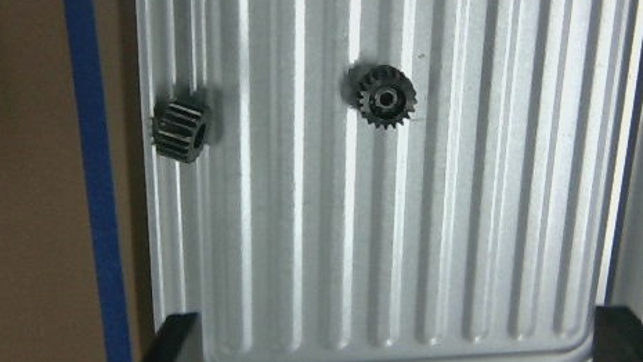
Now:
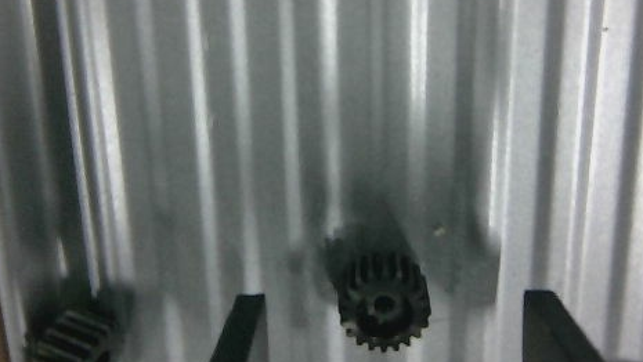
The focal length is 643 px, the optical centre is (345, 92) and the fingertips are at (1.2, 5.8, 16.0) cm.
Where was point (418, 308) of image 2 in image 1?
[409, 98]
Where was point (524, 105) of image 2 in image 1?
out of view
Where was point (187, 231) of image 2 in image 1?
[258, 49]
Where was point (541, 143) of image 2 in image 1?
out of view
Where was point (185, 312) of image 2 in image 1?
[253, 106]
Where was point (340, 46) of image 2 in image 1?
out of view
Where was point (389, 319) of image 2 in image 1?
[389, 108]
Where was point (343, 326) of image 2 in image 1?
[359, 113]
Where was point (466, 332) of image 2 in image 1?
[437, 128]
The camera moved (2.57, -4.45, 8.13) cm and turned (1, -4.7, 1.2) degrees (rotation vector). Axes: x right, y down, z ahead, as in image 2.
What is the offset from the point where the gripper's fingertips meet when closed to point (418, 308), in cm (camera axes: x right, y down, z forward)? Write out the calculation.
Same point in image 1: (409, 98)
Lens distortion: small
Corrected for the turn = (409, 98) rotated by (-1, 4.7, -1.2) degrees = (463, 107)
Shift in y = 107 - 308 = -201 px
Pixels from centre = 107 - 92 = 15 px
Depth = (focal length * move down - pixels from centre * move ahead) / shift = (643 * (-4.45) - 15 * 8.13) / (-201) = (-2861.35 - 121.95) / (-201) = -2983.3 / (-201) = 14.8 cm
Right of the camera = (x - centre x) * depth / focal length = (418 - 345) * 14.8 / 643 = 1.7 cm
Down from the camera = (y - centre y) * depth / focal length = (308 - 92) * 14.8 / 643 = 5.0 cm
Offset = (right, down, depth) - fingertips = (1.7, 5.0, 14.8) - (1.2, 5.8, 16.0) = (0.5, -0.8, -1.2) cm
Would closing now pinch that exact spot? yes
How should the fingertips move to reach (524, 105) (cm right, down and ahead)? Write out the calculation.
Same point in image 1: out of view, so can't triangulate
Depth by eye ≈ 15.1 cm
Right of the camera = (x - centre x) * depth / focal length = (524 - 345) * 15.1 / 643 = 4.2 cm
Down from the camera = (y - centre y) * depth / focal length = (105 - 92) * 15.1 / 643 = 0.3 cm
Offset = (right, down, depth) - fingertips = (4.2, 0.3, 15.1) - (1.2, 5.8, 16.0) = (3.0, -5.5, -0.9) cm
Would closing now pinch that exact spot? no
